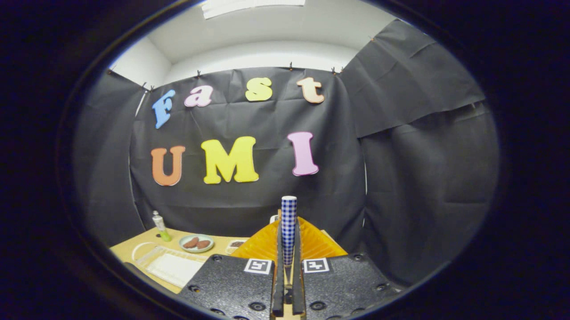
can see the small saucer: yes
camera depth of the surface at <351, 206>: 902mm
